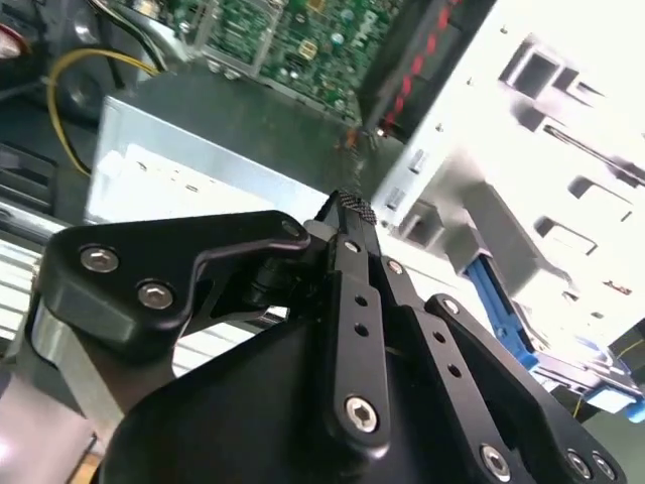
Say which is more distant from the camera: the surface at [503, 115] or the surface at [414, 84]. The surface at [503, 115].
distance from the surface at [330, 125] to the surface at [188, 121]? 13.8 cm.
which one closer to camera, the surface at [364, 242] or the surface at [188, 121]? The surface at [364, 242].
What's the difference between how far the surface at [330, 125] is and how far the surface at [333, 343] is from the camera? 24.4 cm.
